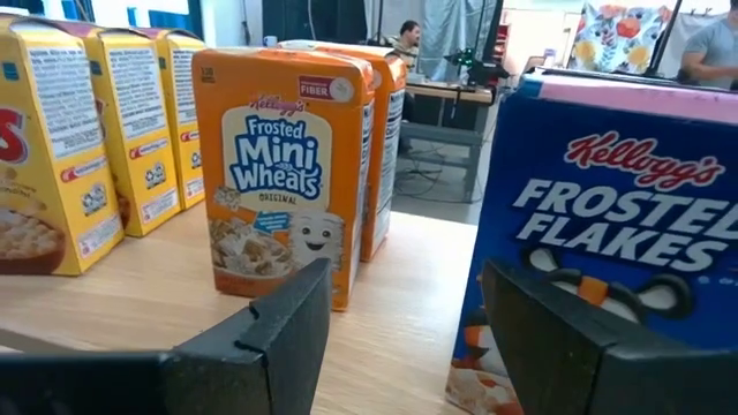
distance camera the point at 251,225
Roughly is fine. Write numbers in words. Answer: eighteen centimetres
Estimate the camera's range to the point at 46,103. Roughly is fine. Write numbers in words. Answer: seventeen centimetres
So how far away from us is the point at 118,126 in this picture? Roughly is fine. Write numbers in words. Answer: twenty-one centimetres
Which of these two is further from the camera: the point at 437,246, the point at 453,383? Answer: the point at 437,246
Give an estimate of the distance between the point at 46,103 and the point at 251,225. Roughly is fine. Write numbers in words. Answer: eleven centimetres
